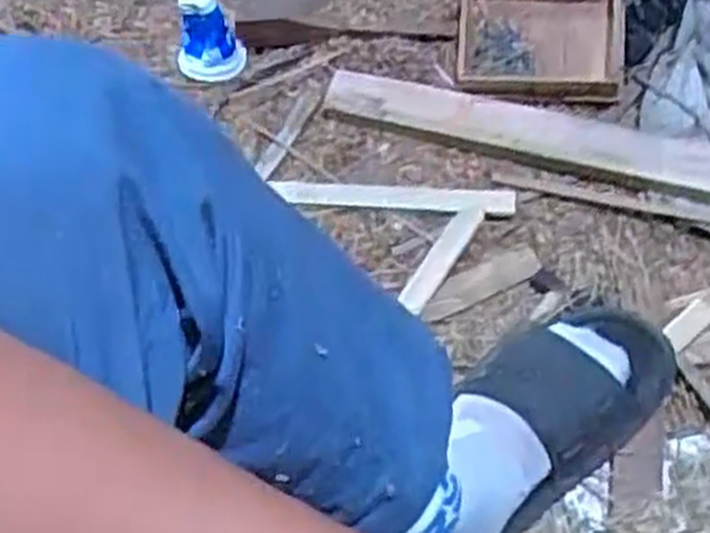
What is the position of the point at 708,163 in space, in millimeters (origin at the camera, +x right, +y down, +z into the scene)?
(330, -96, 862)

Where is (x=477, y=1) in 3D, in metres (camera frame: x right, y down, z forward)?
(0.127, -0.274, 0.961)

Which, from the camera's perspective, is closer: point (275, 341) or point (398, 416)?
point (275, 341)

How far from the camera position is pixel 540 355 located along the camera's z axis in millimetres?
760

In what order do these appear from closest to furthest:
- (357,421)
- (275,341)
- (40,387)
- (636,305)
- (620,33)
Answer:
(40,387)
(275,341)
(357,421)
(636,305)
(620,33)

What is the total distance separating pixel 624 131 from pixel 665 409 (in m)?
0.274

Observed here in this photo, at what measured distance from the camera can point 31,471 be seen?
272mm

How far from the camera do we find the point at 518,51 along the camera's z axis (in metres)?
0.946

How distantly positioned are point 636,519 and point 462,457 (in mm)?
148

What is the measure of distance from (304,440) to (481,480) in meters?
0.237

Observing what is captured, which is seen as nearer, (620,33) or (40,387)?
(40,387)

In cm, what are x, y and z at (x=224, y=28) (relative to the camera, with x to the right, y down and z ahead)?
(-13.2, -24.1, 95.2)

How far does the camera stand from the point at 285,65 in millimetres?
981

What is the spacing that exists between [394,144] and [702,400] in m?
0.376

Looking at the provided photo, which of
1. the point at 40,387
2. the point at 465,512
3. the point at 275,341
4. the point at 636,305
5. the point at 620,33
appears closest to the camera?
the point at 40,387

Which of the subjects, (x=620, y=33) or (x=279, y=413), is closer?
(x=279, y=413)

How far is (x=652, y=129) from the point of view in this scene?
88.9cm

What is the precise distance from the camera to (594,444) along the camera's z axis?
0.727 metres

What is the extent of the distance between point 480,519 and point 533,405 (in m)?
0.102

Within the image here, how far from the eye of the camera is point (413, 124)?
0.938 m

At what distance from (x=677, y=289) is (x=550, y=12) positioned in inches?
13.06

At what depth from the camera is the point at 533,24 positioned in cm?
98.0

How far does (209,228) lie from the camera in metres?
0.372
